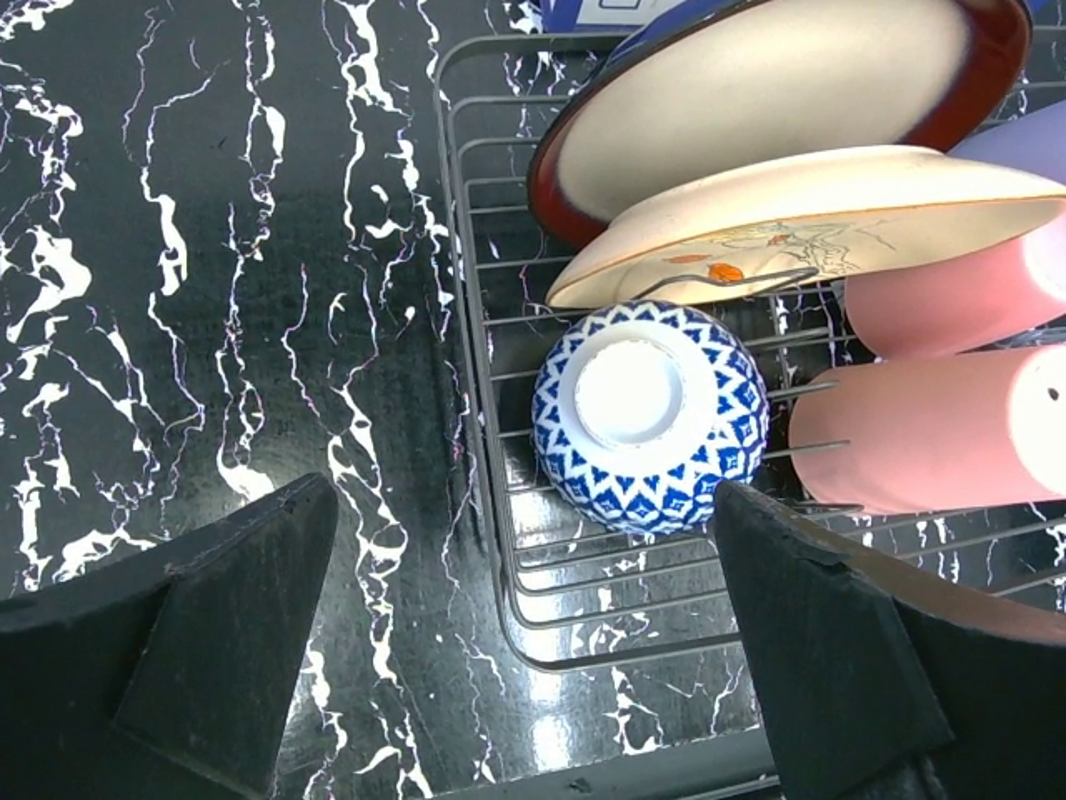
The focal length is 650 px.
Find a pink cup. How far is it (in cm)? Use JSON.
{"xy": [956, 432], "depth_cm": 26.6}
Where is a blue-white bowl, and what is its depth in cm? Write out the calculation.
Location: (650, 395)
Endpoints: (533, 416), (767, 416)
Span in the image = 767 - 533 = 234 px
Actual span ≈ 10.4 cm
Depth = focal length · actual span / span in the image = 650 · 10.4 / 234 = 28.9 cm
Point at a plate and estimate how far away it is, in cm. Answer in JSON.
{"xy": [890, 207], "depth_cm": 18.3}
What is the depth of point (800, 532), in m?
0.11
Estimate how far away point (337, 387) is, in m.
0.34
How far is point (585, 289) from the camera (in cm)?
28.3
